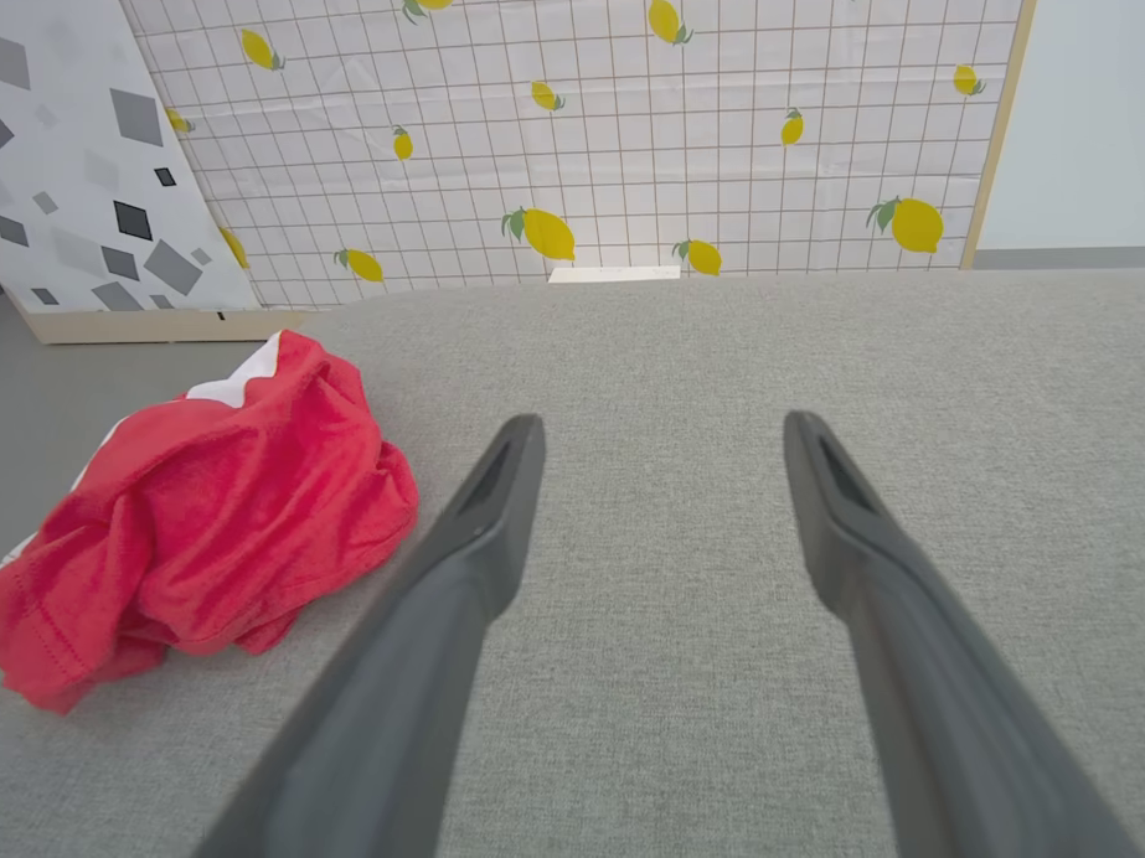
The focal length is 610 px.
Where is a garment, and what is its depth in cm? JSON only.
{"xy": [202, 525], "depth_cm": 22.8}
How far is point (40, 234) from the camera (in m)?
1.064
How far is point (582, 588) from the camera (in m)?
0.258
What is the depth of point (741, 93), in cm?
84.0
